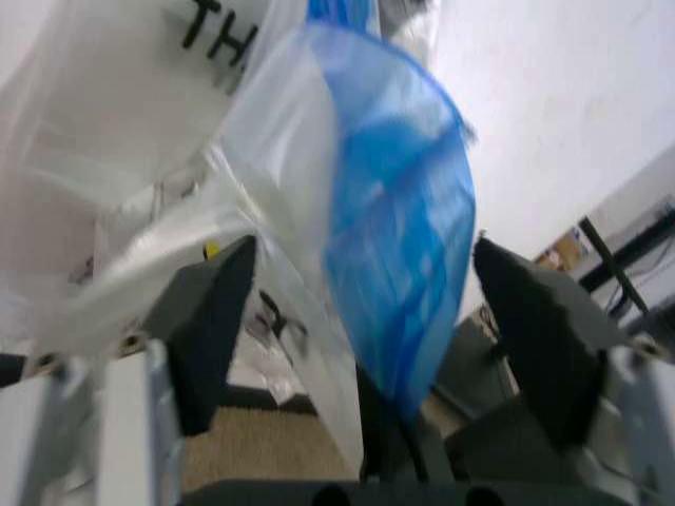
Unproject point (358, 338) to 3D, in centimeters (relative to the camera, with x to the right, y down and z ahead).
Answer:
(0.7, 2.3, 12.4)

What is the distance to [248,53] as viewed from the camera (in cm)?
22.7

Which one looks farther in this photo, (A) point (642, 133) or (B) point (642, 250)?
(B) point (642, 250)

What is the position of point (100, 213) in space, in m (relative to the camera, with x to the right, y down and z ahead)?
(-0.174, -0.022, 0.248)

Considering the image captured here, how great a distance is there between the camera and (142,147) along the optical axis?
0.233 metres

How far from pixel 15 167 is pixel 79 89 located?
2.38 inches

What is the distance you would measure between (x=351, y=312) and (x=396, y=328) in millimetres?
17

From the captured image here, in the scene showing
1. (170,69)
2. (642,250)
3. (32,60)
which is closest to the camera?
(32,60)

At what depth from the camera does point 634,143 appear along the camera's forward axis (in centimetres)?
47.7

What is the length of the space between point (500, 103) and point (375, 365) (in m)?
0.331

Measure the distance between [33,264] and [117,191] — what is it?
7.5 cm

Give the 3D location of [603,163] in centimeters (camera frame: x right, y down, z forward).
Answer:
(37.8, -9.5, 48.6)

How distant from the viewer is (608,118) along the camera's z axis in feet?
1.412

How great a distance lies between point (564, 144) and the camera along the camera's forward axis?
438mm

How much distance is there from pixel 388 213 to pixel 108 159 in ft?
0.678

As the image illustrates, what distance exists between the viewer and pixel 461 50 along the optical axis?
1.042ft

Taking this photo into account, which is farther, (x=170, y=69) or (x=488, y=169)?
(x=488, y=169)

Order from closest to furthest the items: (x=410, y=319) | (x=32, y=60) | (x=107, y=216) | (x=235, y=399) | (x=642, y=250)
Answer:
(x=410, y=319)
(x=32, y=60)
(x=107, y=216)
(x=235, y=399)
(x=642, y=250)

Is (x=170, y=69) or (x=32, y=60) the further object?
(x=170, y=69)

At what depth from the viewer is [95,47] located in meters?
0.172

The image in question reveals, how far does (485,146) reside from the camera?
0.401 m

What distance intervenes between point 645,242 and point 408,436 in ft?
4.135

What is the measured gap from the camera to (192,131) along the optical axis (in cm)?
24.6
